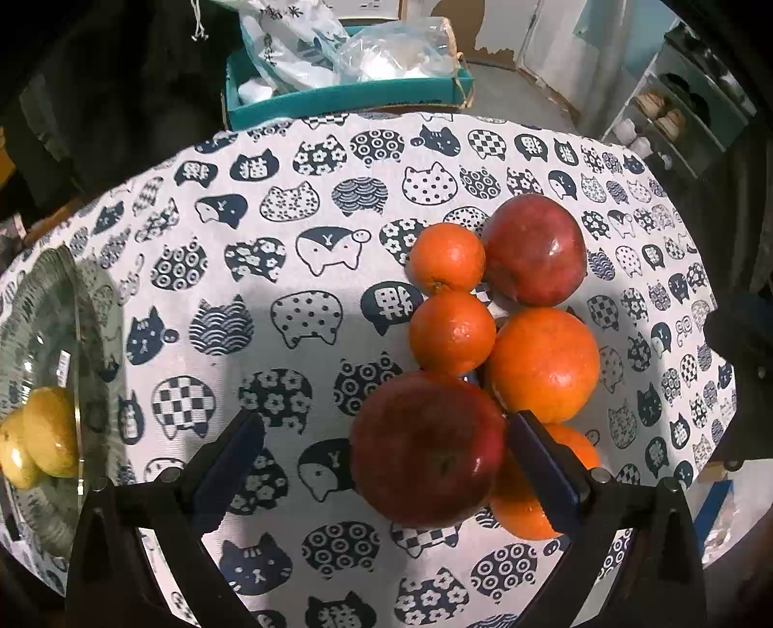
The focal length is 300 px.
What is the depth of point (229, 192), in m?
0.180
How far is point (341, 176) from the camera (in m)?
0.198
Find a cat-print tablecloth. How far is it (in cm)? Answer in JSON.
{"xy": [300, 271], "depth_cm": 17.3}
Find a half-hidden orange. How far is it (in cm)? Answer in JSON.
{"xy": [527, 507], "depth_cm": 10.3}
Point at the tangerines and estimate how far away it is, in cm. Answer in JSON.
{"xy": [452, 334], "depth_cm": 13.9}
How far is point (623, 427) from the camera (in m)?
0.157
